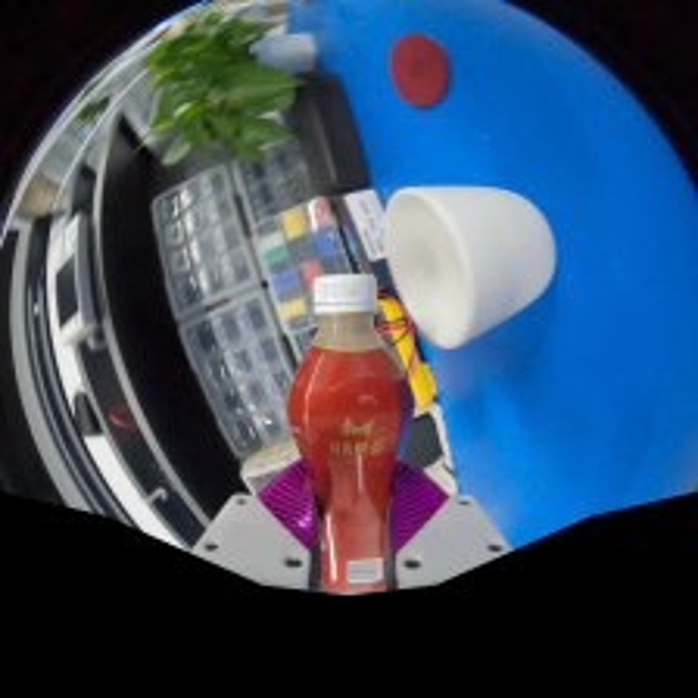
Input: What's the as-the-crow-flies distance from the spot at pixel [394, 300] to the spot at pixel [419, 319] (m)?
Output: 0.244 m
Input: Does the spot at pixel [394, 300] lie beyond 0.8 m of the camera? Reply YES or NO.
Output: NO
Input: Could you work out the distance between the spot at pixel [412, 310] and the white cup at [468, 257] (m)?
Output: 0.070 m
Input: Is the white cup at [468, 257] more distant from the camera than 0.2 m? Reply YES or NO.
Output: NO
